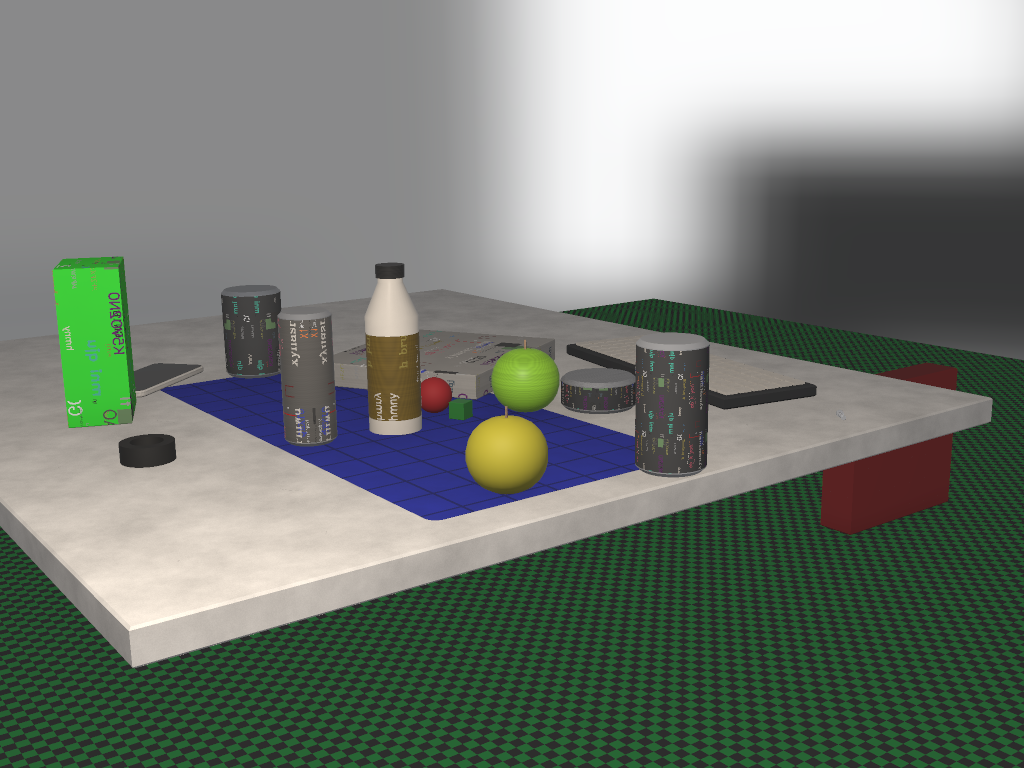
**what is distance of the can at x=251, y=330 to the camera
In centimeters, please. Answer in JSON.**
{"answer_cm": 147}

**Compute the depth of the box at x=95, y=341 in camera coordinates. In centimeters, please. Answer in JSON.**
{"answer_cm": 125}

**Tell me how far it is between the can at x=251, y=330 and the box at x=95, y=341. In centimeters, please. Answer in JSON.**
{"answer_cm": 25}

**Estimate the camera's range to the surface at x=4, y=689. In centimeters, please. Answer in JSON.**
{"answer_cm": 247}

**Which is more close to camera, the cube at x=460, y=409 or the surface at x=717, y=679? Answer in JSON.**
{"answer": "cube at x=460, y=409"}

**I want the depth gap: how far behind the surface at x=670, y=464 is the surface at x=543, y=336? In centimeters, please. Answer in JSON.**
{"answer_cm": 69}

